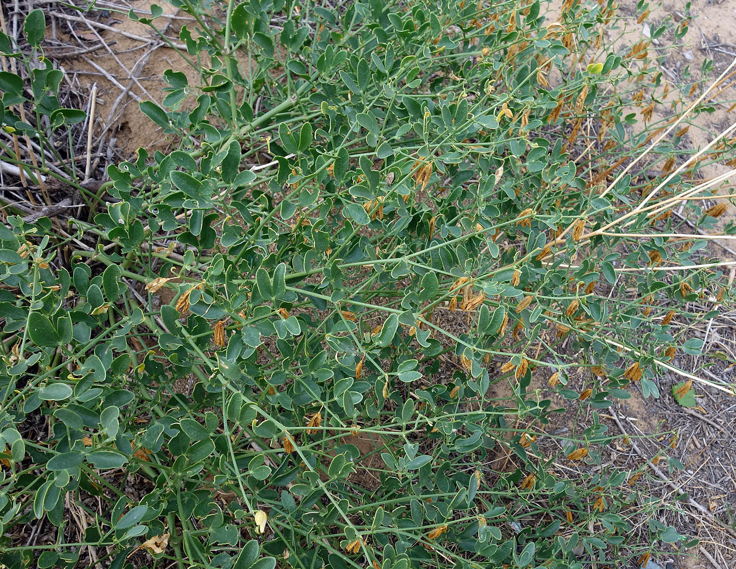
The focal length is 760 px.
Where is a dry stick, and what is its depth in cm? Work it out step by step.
Pixel: (112, 29)
Endpoints: (50, 13), (185, 49)
Apparent span = √((185 − 50)² + (49 − 13)²) = 140 px
Real span ≈ 12.5 cm
Depth = focal length × real span / apparent span = 760 × 12.5 / 140 = 67.9 cm
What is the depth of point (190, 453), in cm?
43.8
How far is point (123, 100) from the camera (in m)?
0.670
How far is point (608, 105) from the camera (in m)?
0.698
